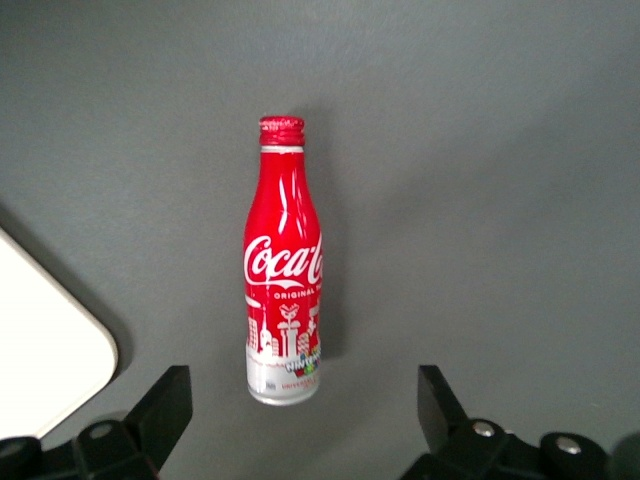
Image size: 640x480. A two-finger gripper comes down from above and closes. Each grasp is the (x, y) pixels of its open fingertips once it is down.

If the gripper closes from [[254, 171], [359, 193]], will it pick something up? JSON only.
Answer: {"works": false, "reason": "off_balance"}

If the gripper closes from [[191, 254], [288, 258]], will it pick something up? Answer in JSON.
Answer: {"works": false, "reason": "finger_hits_object"}

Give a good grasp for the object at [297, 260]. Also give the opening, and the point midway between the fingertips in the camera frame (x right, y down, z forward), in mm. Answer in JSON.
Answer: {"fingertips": [[231, 258], [337, 259]], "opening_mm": 73, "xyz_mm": [-27, 13, 265]}

